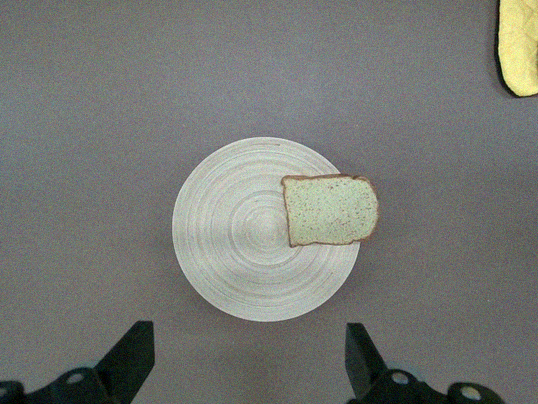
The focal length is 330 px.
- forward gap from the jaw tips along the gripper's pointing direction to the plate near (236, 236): 37.8 cm
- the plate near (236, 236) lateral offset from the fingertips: 4.9 cm left
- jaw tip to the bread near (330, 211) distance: 34.9 cm
